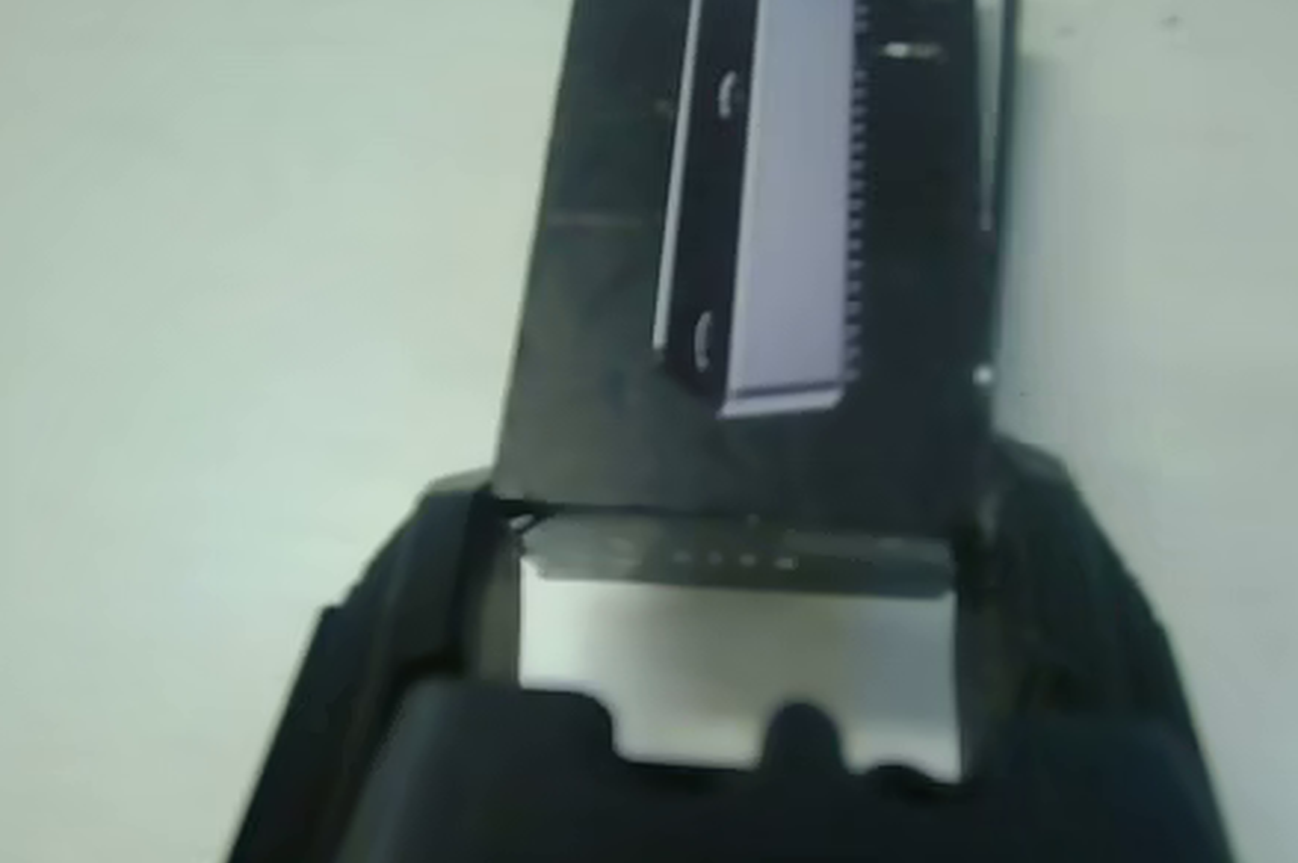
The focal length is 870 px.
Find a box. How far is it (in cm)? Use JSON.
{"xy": [755, 406], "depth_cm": 9.3}
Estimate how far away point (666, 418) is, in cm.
9.3
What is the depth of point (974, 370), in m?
0.09
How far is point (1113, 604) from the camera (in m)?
0.08
